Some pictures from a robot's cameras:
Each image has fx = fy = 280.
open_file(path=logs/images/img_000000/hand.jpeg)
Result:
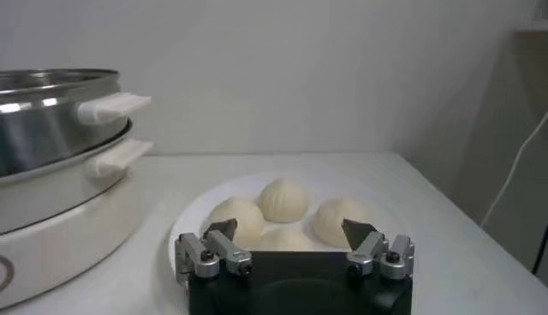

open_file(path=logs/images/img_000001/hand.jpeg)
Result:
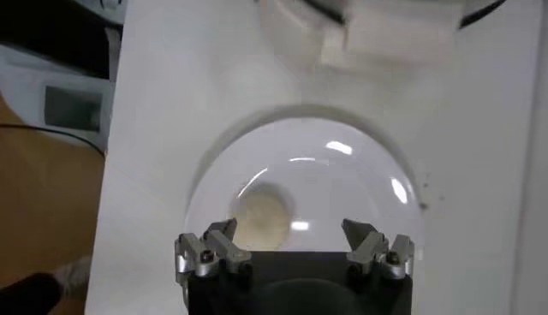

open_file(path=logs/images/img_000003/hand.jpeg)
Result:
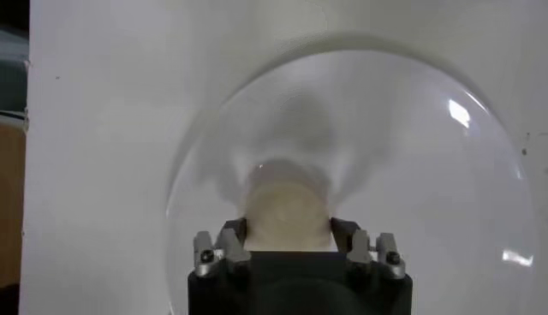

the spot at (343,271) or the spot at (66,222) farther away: the spot at (66,222)
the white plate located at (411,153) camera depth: 0.250 metres
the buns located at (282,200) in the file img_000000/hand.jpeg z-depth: 0.402 metres
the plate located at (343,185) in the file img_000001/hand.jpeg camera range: 0.373 metres
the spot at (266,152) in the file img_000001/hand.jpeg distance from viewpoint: 0.357 metres
